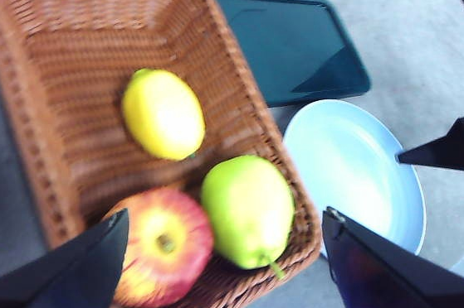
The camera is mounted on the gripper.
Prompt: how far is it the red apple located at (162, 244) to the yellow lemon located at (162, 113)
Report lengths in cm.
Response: 10.0

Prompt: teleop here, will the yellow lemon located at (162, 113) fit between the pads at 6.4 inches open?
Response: Yes.

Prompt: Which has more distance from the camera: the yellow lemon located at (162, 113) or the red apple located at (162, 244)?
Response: yellow lemon

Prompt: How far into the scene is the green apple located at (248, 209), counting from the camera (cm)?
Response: 26.2

